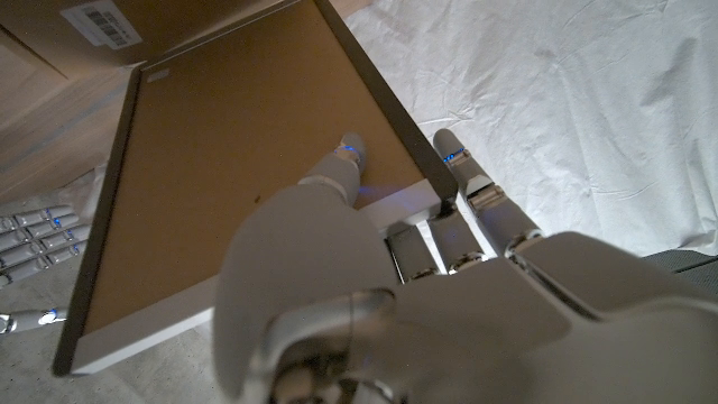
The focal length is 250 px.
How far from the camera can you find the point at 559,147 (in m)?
0.627

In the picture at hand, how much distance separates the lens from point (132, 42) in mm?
220

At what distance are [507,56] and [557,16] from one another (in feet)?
0.410

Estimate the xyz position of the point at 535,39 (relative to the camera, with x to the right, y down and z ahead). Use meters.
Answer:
(0.410, -0.375, 0.581)

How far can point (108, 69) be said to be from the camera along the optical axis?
0.784 ft

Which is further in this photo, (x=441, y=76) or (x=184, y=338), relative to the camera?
(x=184, y=338)

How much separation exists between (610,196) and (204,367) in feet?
4.880

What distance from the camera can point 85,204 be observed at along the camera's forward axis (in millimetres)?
729

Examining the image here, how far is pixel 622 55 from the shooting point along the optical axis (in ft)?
1.884

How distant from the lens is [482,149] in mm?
642

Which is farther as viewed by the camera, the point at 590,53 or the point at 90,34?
the point at 590,53

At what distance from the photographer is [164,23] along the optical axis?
8.38 inches

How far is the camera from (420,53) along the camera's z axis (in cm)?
59.9

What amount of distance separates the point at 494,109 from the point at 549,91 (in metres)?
0.130

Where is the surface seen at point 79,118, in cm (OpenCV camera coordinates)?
(-49.2, -15.5, 43.5)

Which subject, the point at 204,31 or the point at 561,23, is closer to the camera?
the point at 204,31

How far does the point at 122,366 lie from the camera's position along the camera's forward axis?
30.68 inches

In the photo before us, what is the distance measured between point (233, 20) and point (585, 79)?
757 mm

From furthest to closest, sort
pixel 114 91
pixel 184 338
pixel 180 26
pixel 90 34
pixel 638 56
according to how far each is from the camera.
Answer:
pixel 184 338 → pixel 638 56 → pixel 114 91 → pixel 180 26 → pixel 90 34

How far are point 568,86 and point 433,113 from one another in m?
0.319

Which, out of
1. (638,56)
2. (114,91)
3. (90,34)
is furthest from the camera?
(638,56)

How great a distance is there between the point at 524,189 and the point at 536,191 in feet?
0.107

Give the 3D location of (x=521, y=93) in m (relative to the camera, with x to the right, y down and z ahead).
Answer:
(0.392, -0.270, 0.606)
